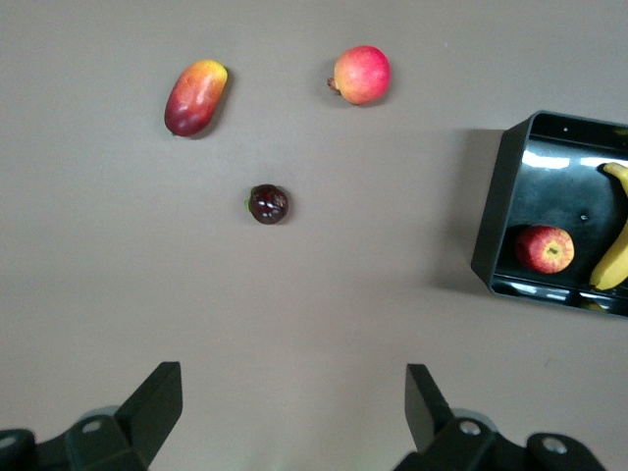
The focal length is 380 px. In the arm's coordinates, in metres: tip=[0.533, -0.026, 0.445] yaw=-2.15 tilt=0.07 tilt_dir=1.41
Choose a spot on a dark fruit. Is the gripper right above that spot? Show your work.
Dark fruit: at (267, 201)
Where the gripper would land: (327, 246)
Offset right in the image ≈ -0.086 m
Offset up in the image ≈ 0.074 m
Image right, in the arm's axes = (cos(yaw), sin(yaw)) = (cos(-2.15), sin(-2.15)) = (-0.547, -0.837)
Image up, in the arm's axes = (-sin(yaw), cos(yaw)) = (0.837, -0.547)
Move = offset right × image right + offset up × image up = -0.086 × (-0.547, -0.837) + 0.074 × (0.837, -0.547) = (0.109, 0.032) m
Target = tip + move = (0.533, -0.026) + (0.109, 0.032) = (0.642, 0.006) m
Distance to move = √(0.109² + 0.032²) = 0.114 m
Lined up (within 0.02 m)? 0.114 ≥ 0.02, so no
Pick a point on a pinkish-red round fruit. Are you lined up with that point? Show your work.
Pinkish-red round fruit: at (360, 78)
Where the gripper would land: (327, 246)
Offset right in the image ≈ 0.048 m
Offset up in the image ≈ 0.235 m
Image right, in the arm's axes = (cos(yaw), sin(yaw)) = (cos(-2.15), sin(-2.15)) = (-0.547, -0.837)
Image up, in the arm's axes = (-sin(yaw), cos(yaw)) = (0.837, -0.547)
Move = offset right × image right + offset up × image up = 0.048 × (-0.547, -0.837) + 0.235 × (0.837, -0.547) = (0.170, -0.169) m
Target = tip + move = (0.533, -0.026) + (0.170, -0.169) = (0.703, -0.195) m
Distance to move = √(0.170² + (-0.169)²) = 0.240 m
Lined up (within 0.02 m)? 0.240 ≥ 0.02, so no
